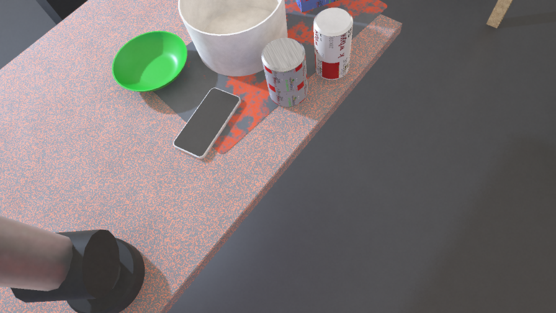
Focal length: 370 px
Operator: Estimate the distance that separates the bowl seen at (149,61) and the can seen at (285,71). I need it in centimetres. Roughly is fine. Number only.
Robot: 35
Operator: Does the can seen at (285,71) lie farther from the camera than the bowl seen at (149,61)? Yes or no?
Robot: no
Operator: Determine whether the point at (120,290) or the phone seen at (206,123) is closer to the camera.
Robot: point at (120,290)
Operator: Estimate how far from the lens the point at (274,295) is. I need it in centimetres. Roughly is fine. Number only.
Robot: 140
